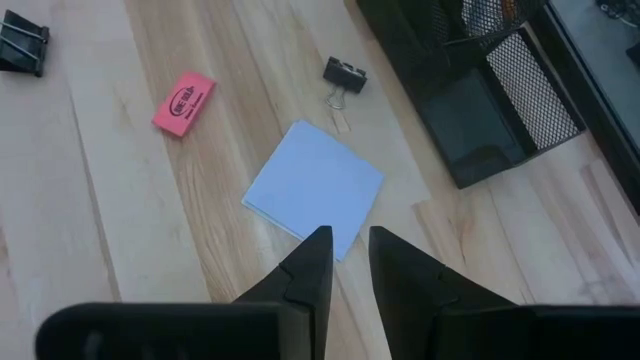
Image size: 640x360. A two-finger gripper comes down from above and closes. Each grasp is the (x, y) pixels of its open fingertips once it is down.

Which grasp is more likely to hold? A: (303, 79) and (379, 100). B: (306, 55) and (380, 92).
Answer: B

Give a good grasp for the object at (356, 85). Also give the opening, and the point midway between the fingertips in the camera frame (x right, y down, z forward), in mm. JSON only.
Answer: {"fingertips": [[305, 56], [379, 97]], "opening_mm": 68, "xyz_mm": [18, -83, 261]}

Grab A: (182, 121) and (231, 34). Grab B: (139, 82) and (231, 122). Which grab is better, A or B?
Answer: B

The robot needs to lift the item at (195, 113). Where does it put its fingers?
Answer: [[153, 91], [216, 119]]

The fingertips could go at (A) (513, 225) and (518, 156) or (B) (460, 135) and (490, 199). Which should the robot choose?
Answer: B

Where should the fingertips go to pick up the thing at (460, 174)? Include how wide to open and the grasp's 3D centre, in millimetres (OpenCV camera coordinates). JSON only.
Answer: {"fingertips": [[457, 130], [502, 200]], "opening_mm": 64, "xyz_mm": [122, -12, 250]}

